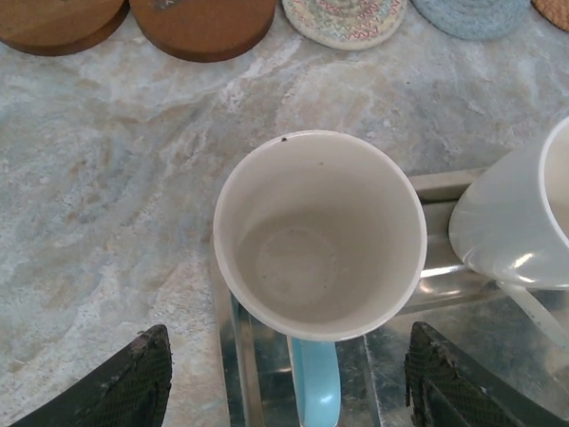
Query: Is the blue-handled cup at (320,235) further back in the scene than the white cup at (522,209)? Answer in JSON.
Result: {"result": true}
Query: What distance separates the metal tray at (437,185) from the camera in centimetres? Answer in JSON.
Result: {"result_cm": 25.5}
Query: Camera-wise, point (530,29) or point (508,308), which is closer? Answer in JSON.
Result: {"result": "point (508,308)"}
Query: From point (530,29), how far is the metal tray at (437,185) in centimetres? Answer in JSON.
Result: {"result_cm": 18.0}
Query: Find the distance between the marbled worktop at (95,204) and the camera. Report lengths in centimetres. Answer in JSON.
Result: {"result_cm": 24.0}
